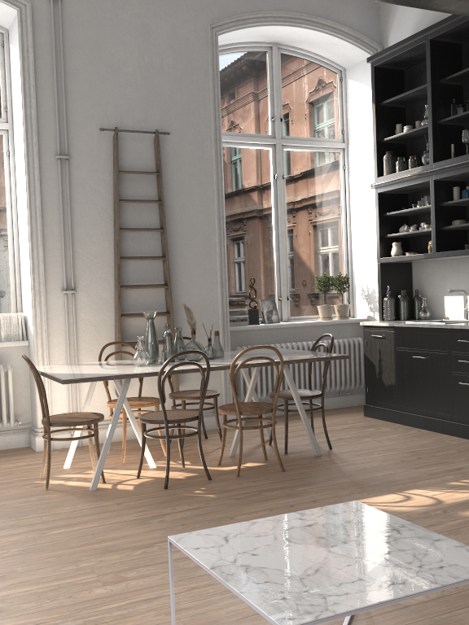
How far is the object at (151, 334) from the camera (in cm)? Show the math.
Edges: (149, 312), (152, 364)
True size ≈ 40.2 cm
Apparent size = √((152 − 149)² + (364 − 312)²) = 52 px
Focal length ≈ 720 px
Depth = focal length × true size ÷ apparent size = 720 × 40.2 ÷ 52 = 556.6 cm
